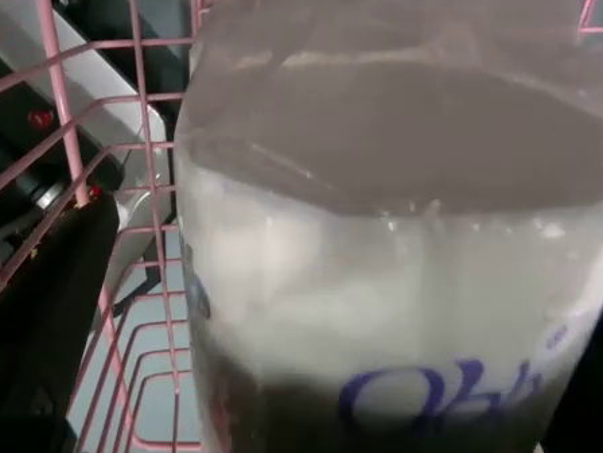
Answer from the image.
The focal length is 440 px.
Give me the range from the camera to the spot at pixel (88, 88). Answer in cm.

Estimated at 53.7 cm.

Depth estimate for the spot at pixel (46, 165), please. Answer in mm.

Roughly 601 mm from the viewpoint.

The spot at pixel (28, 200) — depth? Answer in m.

Looks like 0.613 m.

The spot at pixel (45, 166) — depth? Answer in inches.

It's about 23.7 in away.

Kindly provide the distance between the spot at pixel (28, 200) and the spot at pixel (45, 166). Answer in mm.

That's roughly 59 mm.

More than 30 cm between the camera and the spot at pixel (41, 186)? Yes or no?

yes

